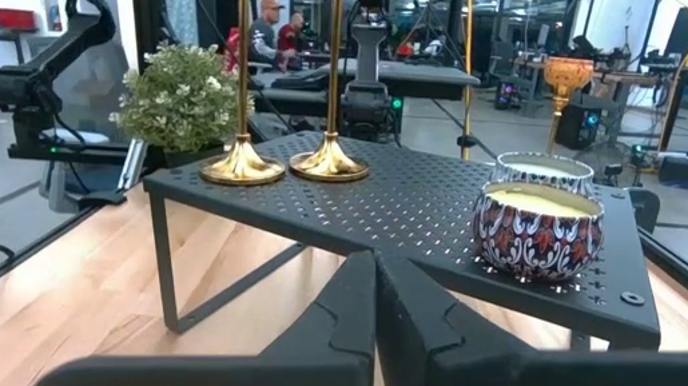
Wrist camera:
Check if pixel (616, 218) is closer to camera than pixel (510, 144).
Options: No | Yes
Yes

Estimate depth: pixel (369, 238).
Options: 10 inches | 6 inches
10 inches

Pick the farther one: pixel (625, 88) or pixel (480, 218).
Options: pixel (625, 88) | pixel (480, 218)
pixel (625, 88)

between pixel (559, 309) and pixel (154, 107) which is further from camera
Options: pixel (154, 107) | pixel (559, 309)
pixel (154, 107)

